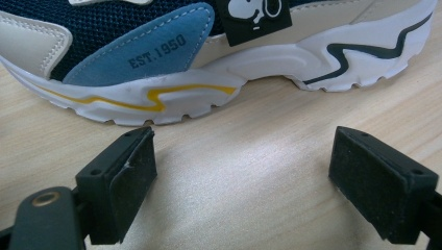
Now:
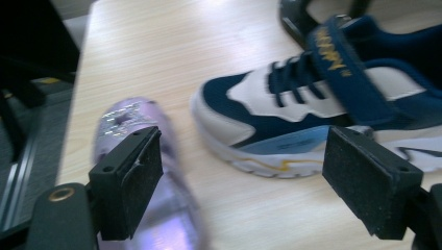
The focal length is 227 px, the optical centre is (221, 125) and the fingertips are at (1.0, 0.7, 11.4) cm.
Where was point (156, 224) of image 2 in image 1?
out of view
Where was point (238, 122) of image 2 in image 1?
[37, 23]
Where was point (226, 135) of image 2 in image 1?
[32, 56]
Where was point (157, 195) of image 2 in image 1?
out of view
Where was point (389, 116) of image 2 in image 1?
out of view
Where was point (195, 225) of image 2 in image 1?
out of view
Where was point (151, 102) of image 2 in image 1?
out of view
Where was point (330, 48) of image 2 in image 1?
out of view
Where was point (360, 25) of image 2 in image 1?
out of view
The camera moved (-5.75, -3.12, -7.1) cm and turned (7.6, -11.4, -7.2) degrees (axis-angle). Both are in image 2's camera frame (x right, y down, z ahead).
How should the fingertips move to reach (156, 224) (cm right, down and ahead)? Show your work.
Same point in image 1: out of view, so can't triangulate
Depth ≈ 15.5 cm
Right of the camera = (x - centre x) × depth / focal length = (156 - 221) × 15.5 / 227 = -4.4 cm
Down from the camera = (y - centre y) × depth / focal length = (224 - 125) × 15.5 / 227 = 6.8 cm
Offset = (right, down, depth) - fingertips = (-4.4, 6.8, 15.5) - (1.0, 0.7, 11.4) = (-5.4, 6.1, 4.1) cm
Between the fingers? no
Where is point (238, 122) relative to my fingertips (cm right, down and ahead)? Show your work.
Same point in image 1: (37, 23)
Lens distortion: small
Corrected for the turn = (37, 23) rotated by (-7.6, 11.4, 7.2) degrees = (118, 51)
Parallax in x = 118 - 238 = -120 px
Pixels from centre = 118 - 221 = -103 px
Depth = (focal length × move right - pixels from centre × move ahead) / parallax = (227 × (-5.75) - (-103) × (-7.1)) / (-120) = (-1305.25 - 731.3) / (-120) = -2036.55 / (-120) = 17.0 cm
Right of the camera = (x - centre x) × depth / focal length = (238 - 221) × 17.0 / 227 = 1.3 cm
Down from the camera = (y - centre y) × depth / focal length = (122 - 125) × 17.0 / 227 = -0.2 cm
Offset = (right, down, depth) - fingertips = (1.3, -0.2, 17.0) - (1.0, 0.7, 11.4) = (0.3, -0.9, 5.6) cm
Between the fingers? no
